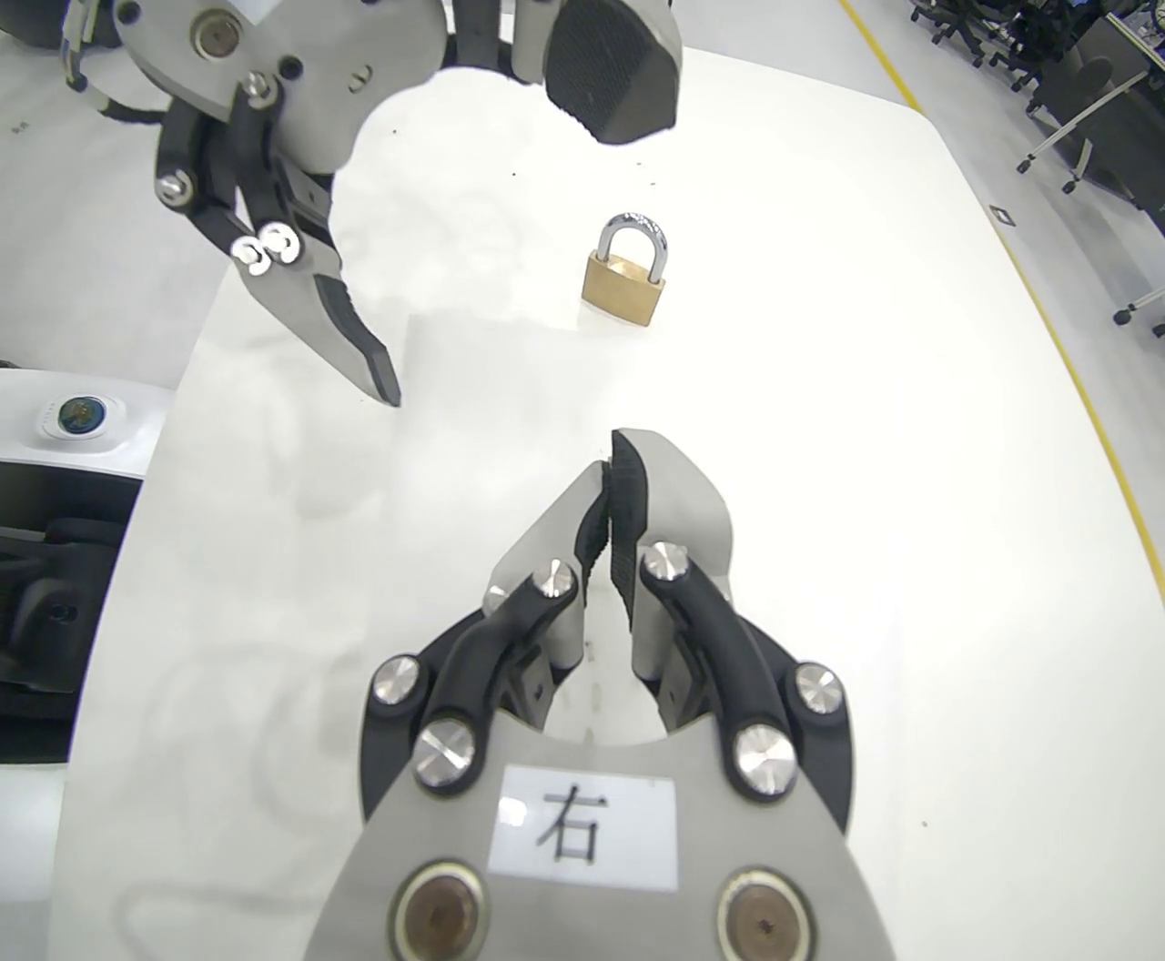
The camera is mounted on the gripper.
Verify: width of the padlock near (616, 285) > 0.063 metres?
no
